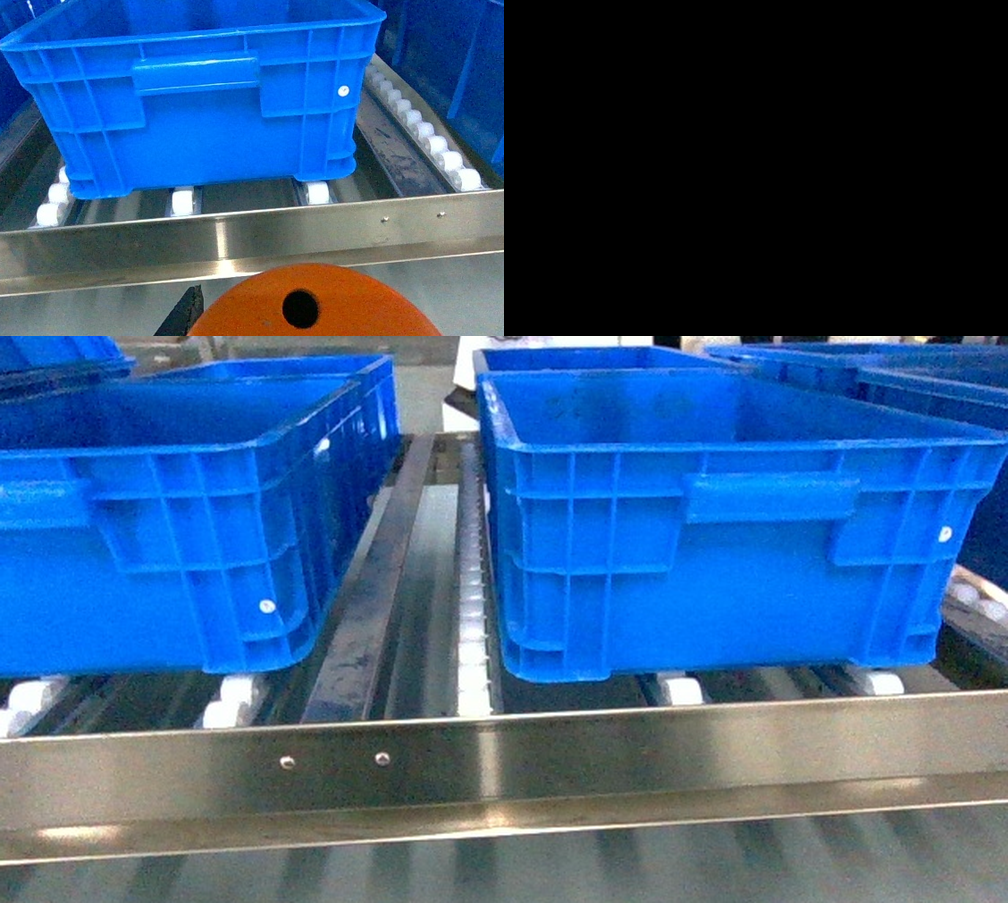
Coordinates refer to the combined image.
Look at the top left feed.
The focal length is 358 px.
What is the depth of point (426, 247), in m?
0.37
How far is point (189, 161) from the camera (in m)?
0.37
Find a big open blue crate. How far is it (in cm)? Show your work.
Location: (193, 93)
Endpoints: (31, 93), (366, 65)
Apparent size = √((366 - 31)² + (93 - 65)²) = 336 px
Actual size ≈ 29.8 cm
Depth = focal length · actual size / apparent size = 358 · 29.8 / 336 = 31.8 cm
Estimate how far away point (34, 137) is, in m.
0.48
